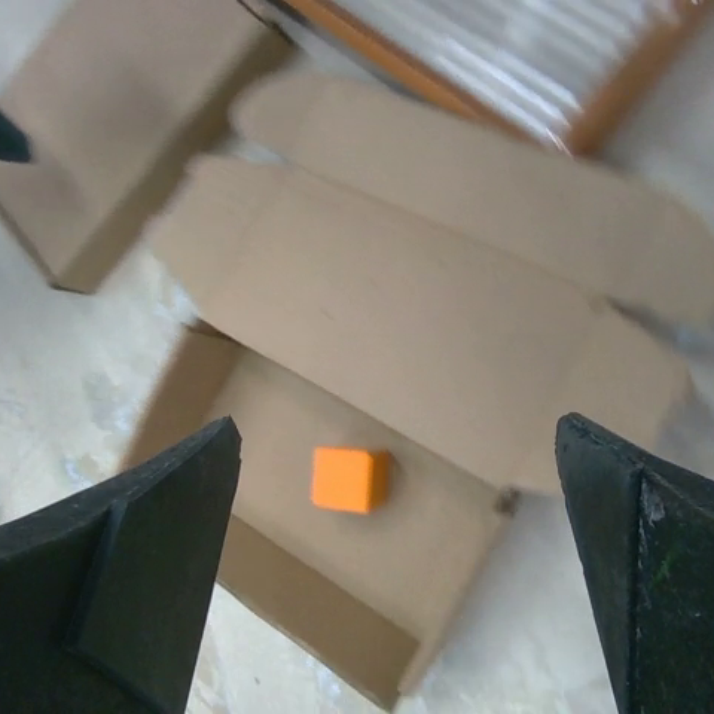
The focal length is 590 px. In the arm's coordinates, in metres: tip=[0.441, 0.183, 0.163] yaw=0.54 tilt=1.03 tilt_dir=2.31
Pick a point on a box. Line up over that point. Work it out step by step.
Box: at (128, 85)
Going straight down, the gripper lands at: (473, 425)
Error right in the picture ≈ -0.201 m
Error up in the picture ≈ 0.197 m
Picture right, in the arm's axes = (cos(yaw), sin(yaw)) = (cos(0.54), sin(0.54)) = (0.858, 0.514)
Picture up, in the arm's axes = (-sin(yaw), cos(yaw)) = (-0.514, 0.858)
Move = error right · picture right + error up · picture up = -0.201 · (0.858, 0.514) + 0.197 · (-0.514, 0.858) = (-0.274, 0.066) m
Goal = tip + move = (0.441, 0.183) + (-0.274, 0.066) = (0.167, 0.249) m
Length of the move = √((-0.274)² + 0.066²) = 0.282 m
Already lined up (within 0.02 m)? 0.282 ≥ 0.02, so no
